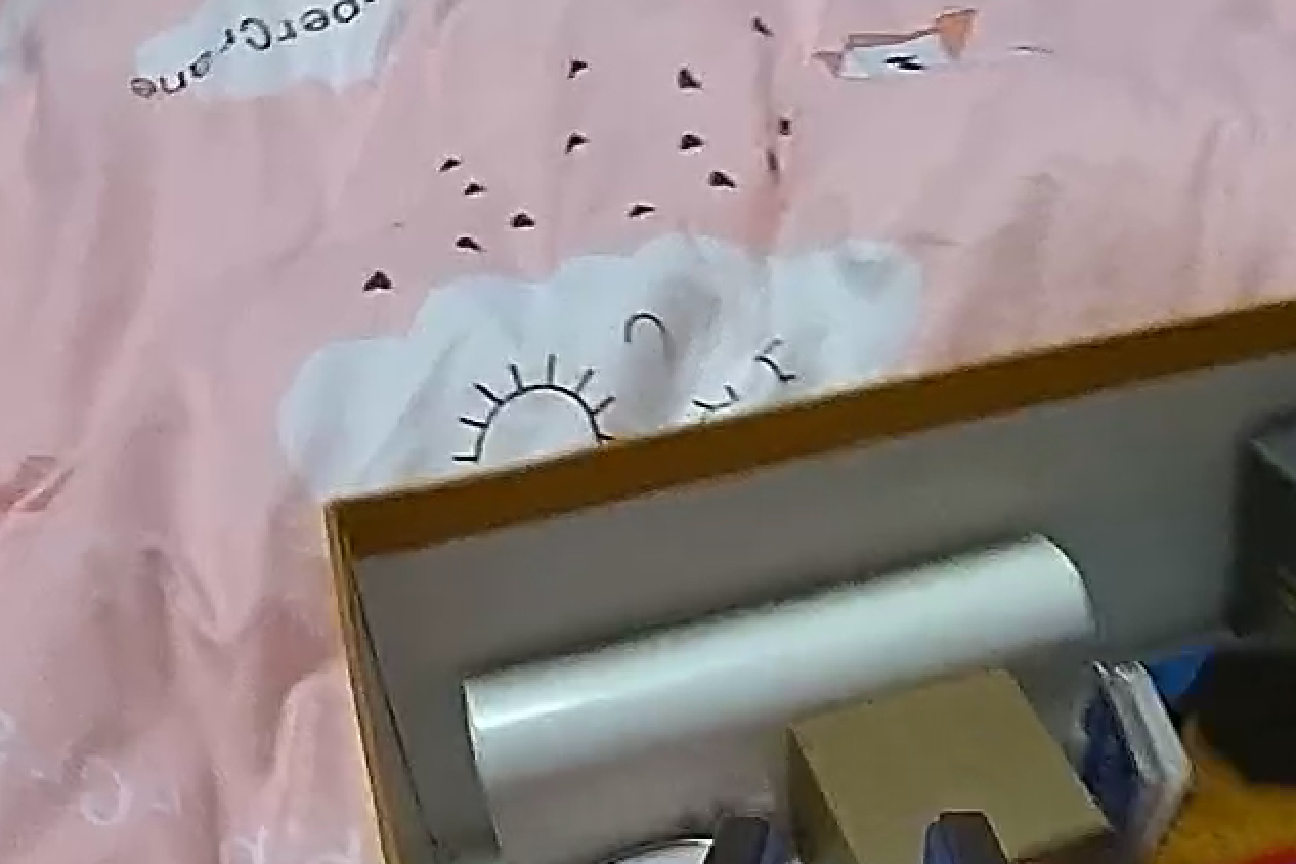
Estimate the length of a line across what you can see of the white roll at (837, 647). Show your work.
Real size ≈ 16.0 cm
Endpoints: (469, 742), (1086, 584)
Size in the image = √((1086 - 469)² + (742 - 584)²) = 637 px
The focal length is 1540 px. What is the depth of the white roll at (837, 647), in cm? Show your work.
Depth = focal length × real size / size in the image = 1540 × 16.0 / 637 = 38.7 cm
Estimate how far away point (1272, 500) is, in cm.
41.1
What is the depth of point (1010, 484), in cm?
39.4
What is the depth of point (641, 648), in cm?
37.2
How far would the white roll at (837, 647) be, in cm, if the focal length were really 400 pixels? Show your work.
Depth = focal length × real size / size in the image = 400 × 16.0 / 637 = 10.0 cm
